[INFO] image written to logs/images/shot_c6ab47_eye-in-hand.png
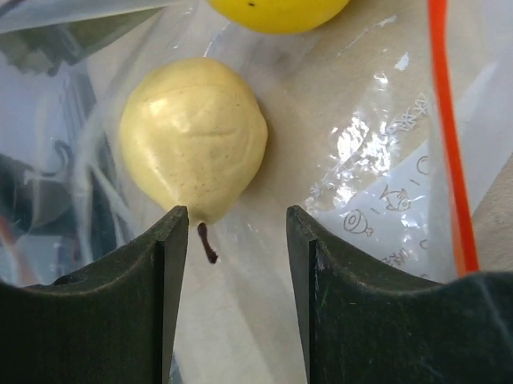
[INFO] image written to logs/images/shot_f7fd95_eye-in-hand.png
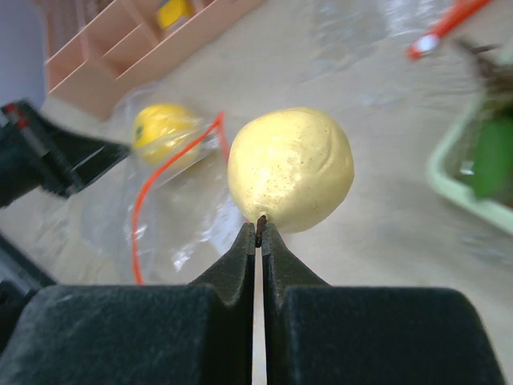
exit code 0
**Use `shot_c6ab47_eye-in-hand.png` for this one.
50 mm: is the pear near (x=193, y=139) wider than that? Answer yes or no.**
yes

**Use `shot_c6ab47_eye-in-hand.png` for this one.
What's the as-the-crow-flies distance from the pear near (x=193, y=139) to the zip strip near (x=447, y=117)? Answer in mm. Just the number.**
101

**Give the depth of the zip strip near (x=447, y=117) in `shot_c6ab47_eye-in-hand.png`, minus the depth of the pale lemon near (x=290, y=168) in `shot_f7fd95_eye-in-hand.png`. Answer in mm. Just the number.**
-23

